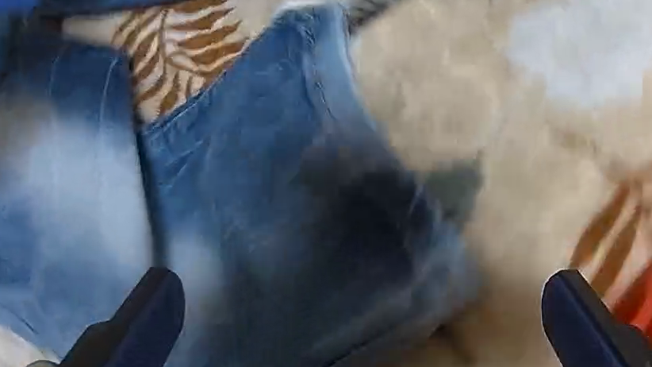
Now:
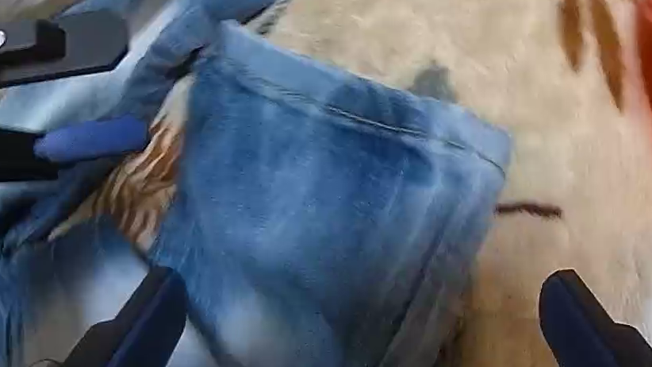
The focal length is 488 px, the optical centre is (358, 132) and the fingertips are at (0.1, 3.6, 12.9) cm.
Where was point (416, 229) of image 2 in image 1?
[366, 318]
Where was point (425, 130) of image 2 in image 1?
[425, 248]
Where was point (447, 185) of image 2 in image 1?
[410, 301]
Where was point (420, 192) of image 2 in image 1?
[389, 290]
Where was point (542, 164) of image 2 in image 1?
[489, 329]
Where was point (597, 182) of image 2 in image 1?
out of view
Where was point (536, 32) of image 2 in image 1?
[569, 216]
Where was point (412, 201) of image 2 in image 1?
[379, 293]
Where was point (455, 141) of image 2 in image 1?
[440, 274]
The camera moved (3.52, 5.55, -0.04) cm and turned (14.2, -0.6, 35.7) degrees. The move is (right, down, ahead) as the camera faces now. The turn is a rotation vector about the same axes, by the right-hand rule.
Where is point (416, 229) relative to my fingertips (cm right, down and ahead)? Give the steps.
Match in image 1: (366, 318)
Lens distortion: small
Corrected for the turn = (366, 318) rotated by (-14.2, 0.6, -35.7) degrees = (533, 417)
Disparity in y = 417 − 229 = 188 px
Pixels from centre = 417 − 132 = 285 px
Depth = (focal length × move down − pixels from centre × move ahead) ÷ disparity = (488 × 5.55 − 285 × (-0.04)) ÷ 188 = (2708.4 − (-11.4)) ÷ 188 = 2719.8 ÷ 188 = 14.5 cm
Right of the camera = (x − centre x) × depth ÷ focal length = (416 − 358) × 14.5 ÷ 488 = 1.7 cm
Down from the camera = (y − centre y) × depth ÷ focal length = (229 − 132) × 14.5 ÷ 488 = 2.9 cm
From the fingertips = (right, down, depth) − fingertips = (1.7, 2.9, 14.5) − (0.1, 3.6, 12.9) = (1.6, -0.7, 1.6) cm
If I closed now, would that point be between the fingertips? no
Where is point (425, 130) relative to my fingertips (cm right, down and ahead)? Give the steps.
Match in image 1: (425, 248)
Lens distortion: small
Corrected for the turn = (425, 248) rotated by (-14.2, 0.6, -35.7) degrees = (534, 308)
Disparity in y = 308 − 130 = 178 px
Pixels from centre = 308 − 132 = 176 px
Depth = (focal length × move down − pixels from centre × move ahead) ÷ disparity = (488 × 5.55 − 176 × (-0.04)) ÷ 178 = (2708.4 − (-7.04)) ÷ 178 = 2715.44 ÷ 178 = 15.3 cm
Right of the camera = (x − centre x) × depth ÷ focal length = (425 − 358) × 15.3 ÷ 488 = 2.1 cm
Down from the camera = (y − centre y) × depth ÷ focal length = (130 − 132) × 15.3 ÷ 488 = -0.1 cm
From the fingertips = (right, down, depth) − fingertips = (2.1, -0.1, 15.3) − (0.1, 3.6, 12.9) = (2.0, -3.7, 2.4) cm
If I closed now, would that point be between the fingertips? no
